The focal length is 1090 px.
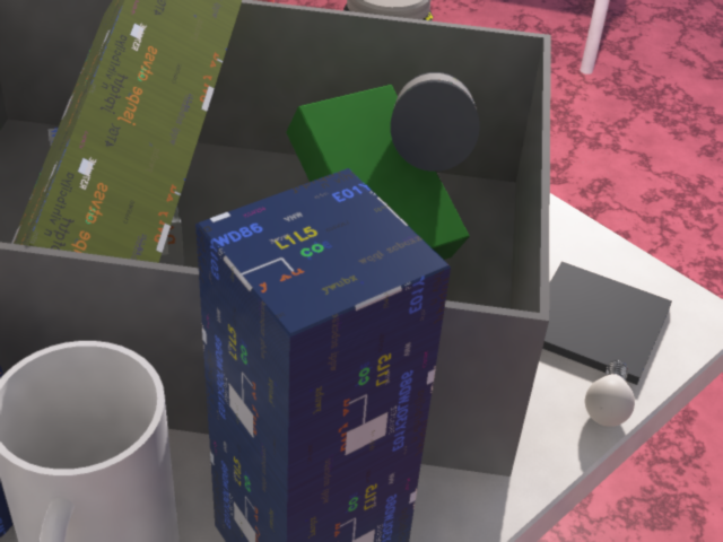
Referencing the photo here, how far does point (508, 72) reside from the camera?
27.99 inches

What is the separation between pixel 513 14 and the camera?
2.547m

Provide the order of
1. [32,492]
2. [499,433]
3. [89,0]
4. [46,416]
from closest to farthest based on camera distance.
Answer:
[32,492]
[46,416]
[499,433]
[89,0]

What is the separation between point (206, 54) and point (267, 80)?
0.123 metres

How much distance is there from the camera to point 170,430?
0.595 metres

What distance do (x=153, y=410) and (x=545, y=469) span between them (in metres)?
0.220

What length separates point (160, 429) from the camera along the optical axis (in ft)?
1.533

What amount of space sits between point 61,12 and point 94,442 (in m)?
0.325

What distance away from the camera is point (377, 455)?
1.506 ft

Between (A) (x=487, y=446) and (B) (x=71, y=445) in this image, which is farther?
(A) (x=487, y=446)

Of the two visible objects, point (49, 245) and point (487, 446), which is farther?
point (487, 446)

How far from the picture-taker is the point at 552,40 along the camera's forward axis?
247.0 cm

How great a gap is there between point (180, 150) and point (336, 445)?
22.1 centimetres

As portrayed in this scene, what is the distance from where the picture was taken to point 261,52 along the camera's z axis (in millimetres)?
725

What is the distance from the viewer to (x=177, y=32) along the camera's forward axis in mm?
615

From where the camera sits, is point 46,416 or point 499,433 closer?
point 46,416

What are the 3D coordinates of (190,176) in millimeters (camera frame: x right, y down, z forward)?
(-119, -66, 754)

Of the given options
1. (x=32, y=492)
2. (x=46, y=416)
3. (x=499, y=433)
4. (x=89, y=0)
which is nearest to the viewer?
(x=32, y=492)

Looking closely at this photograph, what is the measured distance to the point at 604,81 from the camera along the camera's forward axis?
7.719 ft

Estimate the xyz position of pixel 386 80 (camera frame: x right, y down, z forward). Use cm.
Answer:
(1.7, -12.8, 72.7)

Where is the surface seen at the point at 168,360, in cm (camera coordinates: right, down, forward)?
(-9.9, 4.6, 55.7)

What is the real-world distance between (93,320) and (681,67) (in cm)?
210.8

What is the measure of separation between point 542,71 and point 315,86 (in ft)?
0.524
